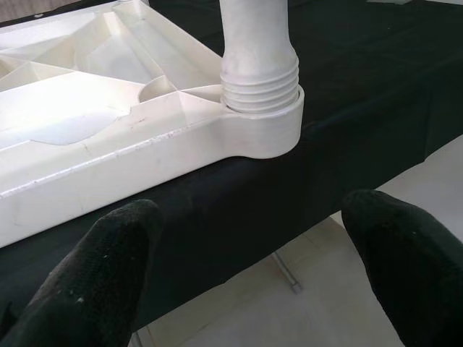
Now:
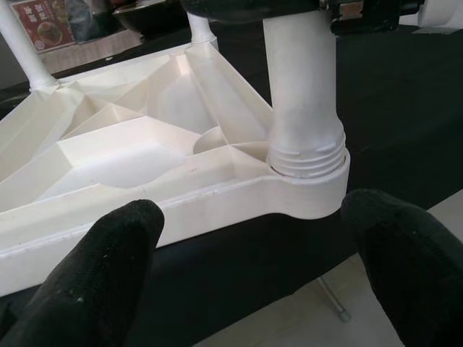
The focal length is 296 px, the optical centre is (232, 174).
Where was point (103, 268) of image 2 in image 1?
on the gripper
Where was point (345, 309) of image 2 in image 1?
[297, 281]
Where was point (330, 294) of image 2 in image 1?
[284, 268]
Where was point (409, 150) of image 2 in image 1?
[357, 128]
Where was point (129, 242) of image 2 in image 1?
on the gripper
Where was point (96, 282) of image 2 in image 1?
on the gripper
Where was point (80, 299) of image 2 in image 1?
on the gripper
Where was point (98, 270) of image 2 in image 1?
on the gripper
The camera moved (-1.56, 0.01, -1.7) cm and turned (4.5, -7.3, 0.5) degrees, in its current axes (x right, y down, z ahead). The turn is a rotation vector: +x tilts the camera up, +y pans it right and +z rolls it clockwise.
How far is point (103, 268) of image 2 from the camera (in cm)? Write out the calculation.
Match in image 1: it moves with the camera, so can't triangulate
Estimated depth ≈ 6.5 cm
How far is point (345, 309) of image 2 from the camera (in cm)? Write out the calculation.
Match in image 1: (297, 281)
Lens distortion: small
Corrected for the turn = (297, 281) rotated by (-4.5, 7.3, -0.5) degrees = (342, 312)
Disparity in x = 342 − 345 = -3 px, too small to triangulate
Estimated depth ≈ 82.9 cm
